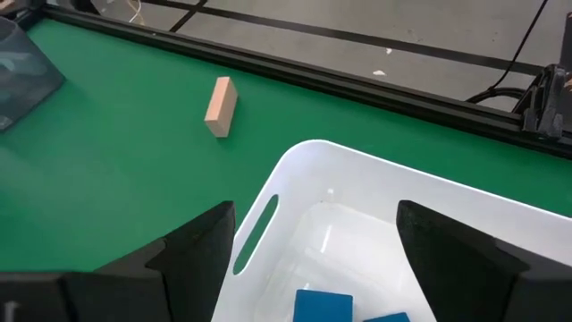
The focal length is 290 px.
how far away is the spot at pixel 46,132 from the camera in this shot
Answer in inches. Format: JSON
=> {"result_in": 15}
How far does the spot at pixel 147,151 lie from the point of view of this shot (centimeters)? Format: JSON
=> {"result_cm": 32}
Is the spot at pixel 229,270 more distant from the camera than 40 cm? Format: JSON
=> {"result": false}
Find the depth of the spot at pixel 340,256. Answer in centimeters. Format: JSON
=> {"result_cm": 23}
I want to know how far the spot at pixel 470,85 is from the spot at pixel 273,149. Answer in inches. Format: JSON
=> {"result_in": 54}
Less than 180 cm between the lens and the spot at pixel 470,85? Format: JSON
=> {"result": true}
